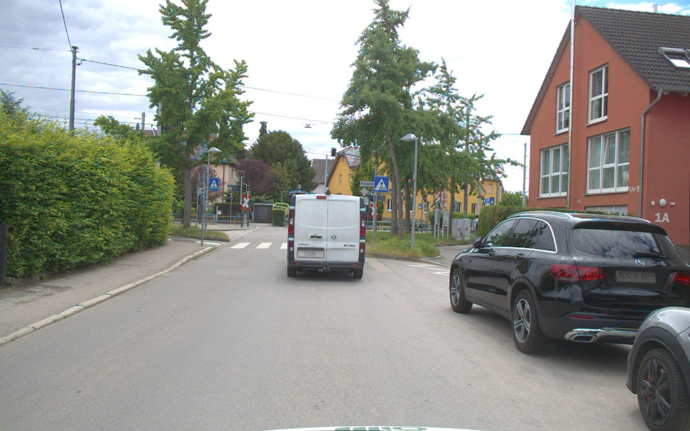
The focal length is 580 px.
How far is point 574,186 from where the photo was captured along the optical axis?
81.2 feet

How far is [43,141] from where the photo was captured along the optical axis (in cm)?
1158

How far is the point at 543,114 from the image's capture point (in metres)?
27.9

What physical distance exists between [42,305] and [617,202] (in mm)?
19448

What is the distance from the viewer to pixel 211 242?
25.5 m

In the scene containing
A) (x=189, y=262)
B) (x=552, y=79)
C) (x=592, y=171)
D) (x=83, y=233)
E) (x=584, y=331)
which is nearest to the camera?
(x=584, y=331)

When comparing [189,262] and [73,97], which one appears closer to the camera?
[189,262]

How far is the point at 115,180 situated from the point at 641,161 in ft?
56.0

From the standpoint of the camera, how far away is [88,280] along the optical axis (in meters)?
12.4

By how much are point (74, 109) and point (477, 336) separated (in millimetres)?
26182

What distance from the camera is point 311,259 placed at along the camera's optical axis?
13.1m

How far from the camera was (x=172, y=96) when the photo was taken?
30.1 m

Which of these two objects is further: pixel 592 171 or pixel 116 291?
pixel 592 171

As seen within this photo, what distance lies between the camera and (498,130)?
134ft

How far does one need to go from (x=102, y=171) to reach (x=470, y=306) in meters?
9.72

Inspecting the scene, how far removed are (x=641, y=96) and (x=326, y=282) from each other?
556 inches

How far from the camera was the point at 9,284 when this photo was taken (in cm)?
1073

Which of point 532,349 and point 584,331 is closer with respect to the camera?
point 584,331

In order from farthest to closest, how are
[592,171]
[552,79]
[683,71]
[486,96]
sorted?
1. [486,96]
2. [552,79]
3. [592,171]
4. [683,71]

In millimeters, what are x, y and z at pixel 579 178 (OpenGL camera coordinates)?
(9607, 1340, -24396)

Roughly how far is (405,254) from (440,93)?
915 inches

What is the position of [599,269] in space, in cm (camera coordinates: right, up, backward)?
(265, -58, -616)

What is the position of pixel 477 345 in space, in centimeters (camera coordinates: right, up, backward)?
(155, -155, -705)
